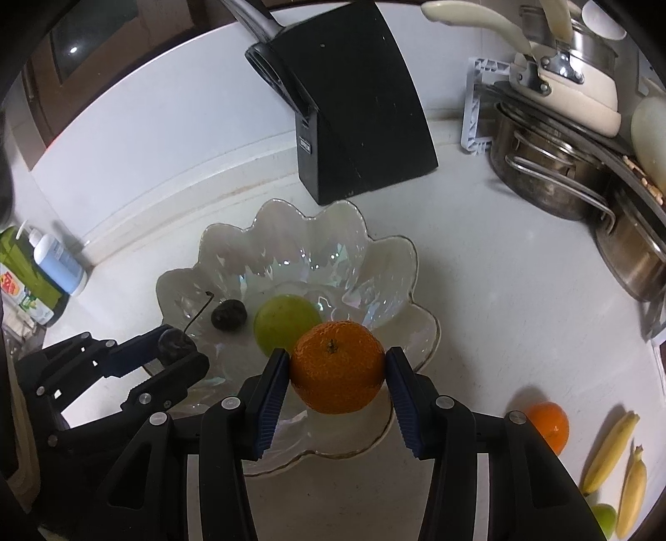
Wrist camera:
Input: With one ping from a sonar on the camera, would it pick up the echo off the black knife block at pixel (364, 134) after the one off the lime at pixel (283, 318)?
Output: yes
Input: With y pointing up, when moving the mouse from the black knife block at pixel (364, 134) to the orange at pixel (336, 367), is the vertical offset positive or negative?
Output: negative
Input: If a function returns true when its first argument is nearer the camera, does `check(the black knife block at pixel (364, 134), the lime)` return true?
Output: no
